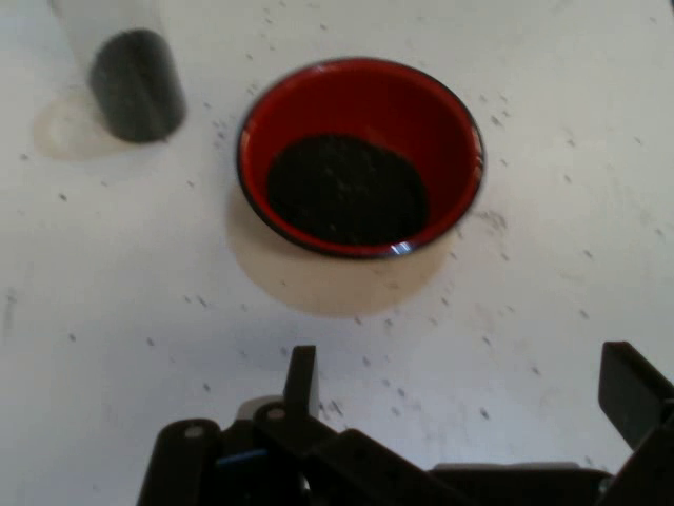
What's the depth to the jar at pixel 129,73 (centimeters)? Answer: 41.8
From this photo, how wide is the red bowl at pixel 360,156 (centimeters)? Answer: 15.0
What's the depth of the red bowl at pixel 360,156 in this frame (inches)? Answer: 17.4
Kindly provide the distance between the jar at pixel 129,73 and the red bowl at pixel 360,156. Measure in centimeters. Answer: 16.2
